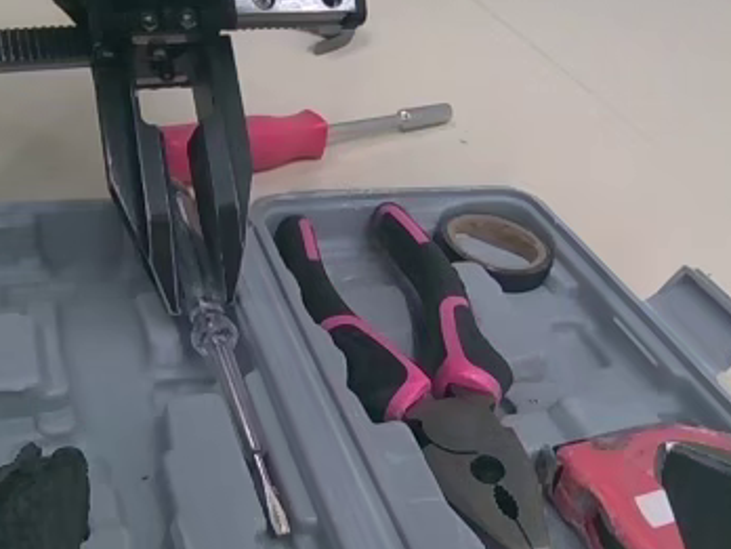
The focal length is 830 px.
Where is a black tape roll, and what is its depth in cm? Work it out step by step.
Location: (500, 251)
Endpoints: (445, 218), (547, 277)
Size in pixels = √((547 − 445)² + (277 − 218)²) = 118 px
Physical size ≈ 4.4 cm
Distance from the camera = focal length × physical size / size in pixels = 830 × 4.4 / 118 = 30.9 cm
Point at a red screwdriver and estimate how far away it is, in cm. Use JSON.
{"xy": [280, 135], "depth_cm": 34.8}
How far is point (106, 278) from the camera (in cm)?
25.7
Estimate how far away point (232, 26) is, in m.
0.226
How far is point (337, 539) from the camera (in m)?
0.188
